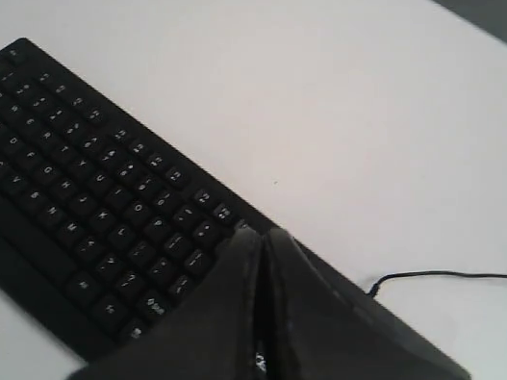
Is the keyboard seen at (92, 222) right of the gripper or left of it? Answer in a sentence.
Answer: The keyboard seen at (92, 222) lies to the gripper's left.
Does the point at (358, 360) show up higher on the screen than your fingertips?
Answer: No.
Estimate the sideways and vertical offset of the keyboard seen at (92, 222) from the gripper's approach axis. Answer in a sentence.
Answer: To line the gripper up with the keyboard seen at (92, 222) in its own frame, it should move 11.3cm left and 8.6cm down.
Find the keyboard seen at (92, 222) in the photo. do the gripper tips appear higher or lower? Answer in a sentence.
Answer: The gripper tips are lower in the photo.
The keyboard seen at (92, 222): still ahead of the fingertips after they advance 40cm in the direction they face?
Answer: no
